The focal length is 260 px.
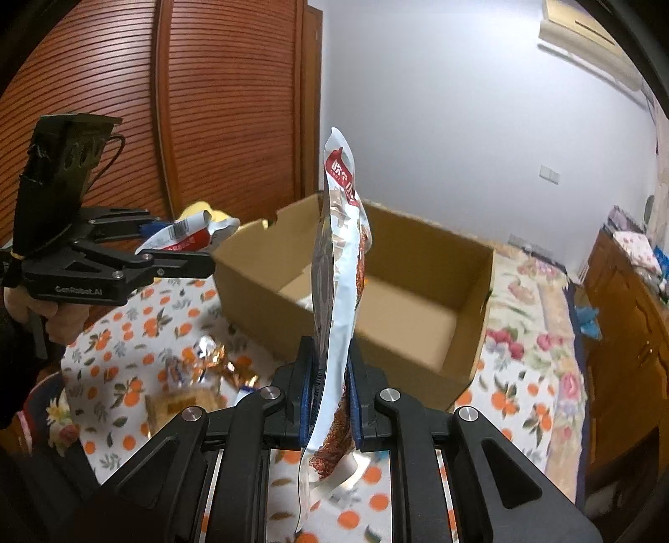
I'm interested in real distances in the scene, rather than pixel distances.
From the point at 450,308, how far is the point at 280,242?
0.290 meters

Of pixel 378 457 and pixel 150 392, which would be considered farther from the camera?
pixel 150 392

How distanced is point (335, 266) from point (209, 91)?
3.237ft

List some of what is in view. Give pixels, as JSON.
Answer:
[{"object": "wooden cabinet", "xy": [618, 317]}, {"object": "box", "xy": [460, 359]}]

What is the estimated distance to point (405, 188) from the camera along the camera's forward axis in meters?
1.974

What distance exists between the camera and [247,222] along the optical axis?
1117 mm

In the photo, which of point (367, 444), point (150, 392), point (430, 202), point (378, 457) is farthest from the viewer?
point (430, 202)

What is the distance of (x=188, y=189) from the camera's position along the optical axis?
79.8 cm

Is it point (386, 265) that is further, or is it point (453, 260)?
point (386, 265)

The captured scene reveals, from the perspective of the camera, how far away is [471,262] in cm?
33.2

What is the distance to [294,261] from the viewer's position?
432 millimetres

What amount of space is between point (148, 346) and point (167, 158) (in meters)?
0.674

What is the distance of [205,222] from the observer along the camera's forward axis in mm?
164

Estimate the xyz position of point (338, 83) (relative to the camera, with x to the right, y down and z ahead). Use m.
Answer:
(0.096, -1.640, 1.734)

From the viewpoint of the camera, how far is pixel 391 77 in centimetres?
149.6

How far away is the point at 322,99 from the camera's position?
6.225ft

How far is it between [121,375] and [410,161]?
2.114 metres

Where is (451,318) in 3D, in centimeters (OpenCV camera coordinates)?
(19.4, 6.5, 36.7)
